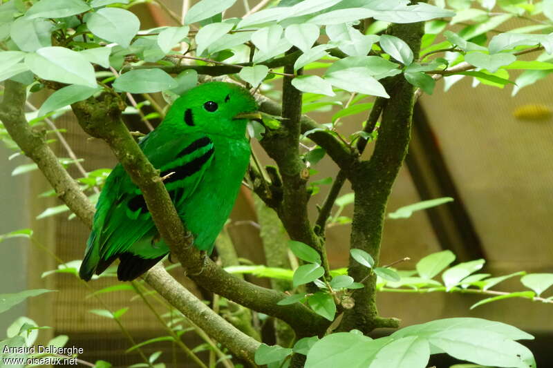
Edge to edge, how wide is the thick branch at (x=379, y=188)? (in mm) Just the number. 27
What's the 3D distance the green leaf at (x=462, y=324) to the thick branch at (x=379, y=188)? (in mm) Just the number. 179
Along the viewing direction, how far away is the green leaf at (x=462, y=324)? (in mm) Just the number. 472
